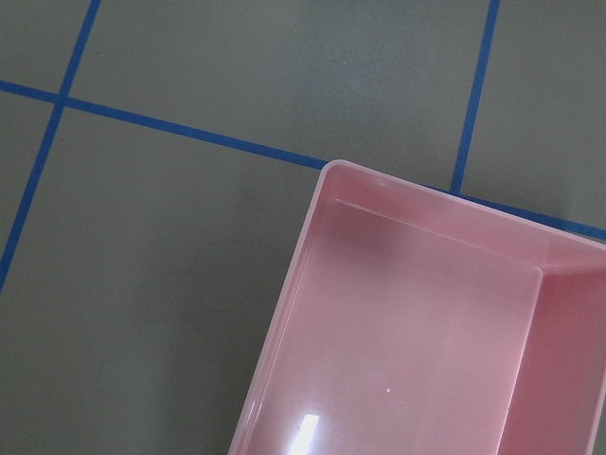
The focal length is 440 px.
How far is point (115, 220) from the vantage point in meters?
0.426

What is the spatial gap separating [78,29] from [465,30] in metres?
0.399

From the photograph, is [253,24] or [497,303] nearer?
[497,303]

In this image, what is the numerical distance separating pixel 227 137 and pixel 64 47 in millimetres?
192

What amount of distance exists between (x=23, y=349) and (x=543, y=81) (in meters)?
0.576

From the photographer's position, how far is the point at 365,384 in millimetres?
409

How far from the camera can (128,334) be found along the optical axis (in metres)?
0.414

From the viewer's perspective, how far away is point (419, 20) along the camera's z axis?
45.4 centimetres

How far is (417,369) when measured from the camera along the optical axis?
0.412 metres

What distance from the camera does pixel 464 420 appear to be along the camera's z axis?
407 millimetres

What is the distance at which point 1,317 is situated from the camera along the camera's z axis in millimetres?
414

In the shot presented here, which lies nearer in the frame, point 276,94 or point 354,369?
point 354,369

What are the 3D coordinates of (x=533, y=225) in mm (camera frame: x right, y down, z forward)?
(172, -1, 327)

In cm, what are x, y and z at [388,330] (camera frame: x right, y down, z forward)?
(8.0, 9.9, 41.6)

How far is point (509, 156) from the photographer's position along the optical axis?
43.9 cm

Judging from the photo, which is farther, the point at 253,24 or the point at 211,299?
the point at 253,24

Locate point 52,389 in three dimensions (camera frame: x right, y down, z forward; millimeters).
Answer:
(-235, 152, 407)

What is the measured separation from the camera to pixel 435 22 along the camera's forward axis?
45.4 centimetres

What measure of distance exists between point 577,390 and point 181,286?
1.135ft

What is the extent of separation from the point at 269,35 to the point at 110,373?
36.6 cm

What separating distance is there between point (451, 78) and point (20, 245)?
1.502ft
